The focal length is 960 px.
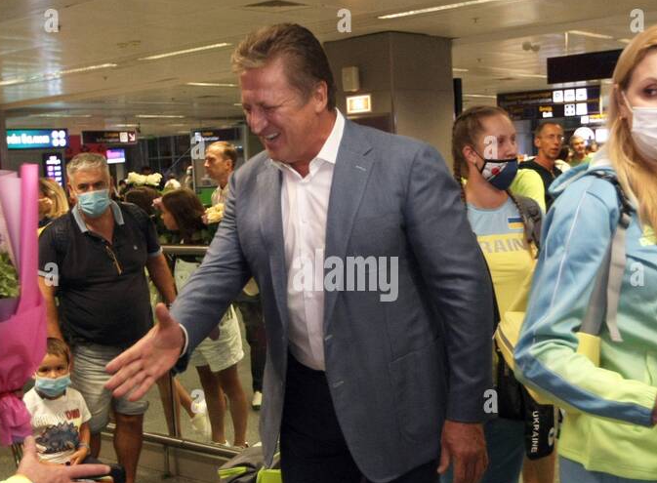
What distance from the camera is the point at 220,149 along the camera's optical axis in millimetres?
6569

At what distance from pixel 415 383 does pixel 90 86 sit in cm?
1746

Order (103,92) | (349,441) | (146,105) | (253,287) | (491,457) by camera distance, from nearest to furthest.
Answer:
(349,441), (491,457), (253,287), (103,92), (146,105)

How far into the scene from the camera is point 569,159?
13.6 m

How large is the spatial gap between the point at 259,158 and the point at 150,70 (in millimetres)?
14814

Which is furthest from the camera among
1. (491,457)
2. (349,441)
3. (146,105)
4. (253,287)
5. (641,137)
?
(146,105)

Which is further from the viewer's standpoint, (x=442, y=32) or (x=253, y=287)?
(x=442, y=32)

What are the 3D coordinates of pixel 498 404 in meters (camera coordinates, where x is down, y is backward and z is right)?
(0.56, -3.23, 0.58)

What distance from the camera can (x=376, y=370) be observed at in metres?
2.15

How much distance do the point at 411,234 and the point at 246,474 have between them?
3.67ft

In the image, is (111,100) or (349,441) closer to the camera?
(349,441)

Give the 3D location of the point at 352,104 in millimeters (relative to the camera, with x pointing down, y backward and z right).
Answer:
(-1827, -13084, 333)

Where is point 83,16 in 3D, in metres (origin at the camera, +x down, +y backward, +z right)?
(-2.42, -10.64, -2.64)

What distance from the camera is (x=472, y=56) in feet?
52.7

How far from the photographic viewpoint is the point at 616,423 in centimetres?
170

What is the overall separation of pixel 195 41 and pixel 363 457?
11.8 m

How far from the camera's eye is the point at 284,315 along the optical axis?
2238mm

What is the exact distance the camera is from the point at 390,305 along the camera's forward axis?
85.0 inches

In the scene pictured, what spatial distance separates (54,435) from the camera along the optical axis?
422 cm

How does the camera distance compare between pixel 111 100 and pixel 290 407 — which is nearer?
pixel 290 407

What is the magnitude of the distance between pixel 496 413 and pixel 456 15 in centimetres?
921

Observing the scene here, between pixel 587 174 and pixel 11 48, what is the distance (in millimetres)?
12299

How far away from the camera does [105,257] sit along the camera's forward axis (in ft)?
15.0
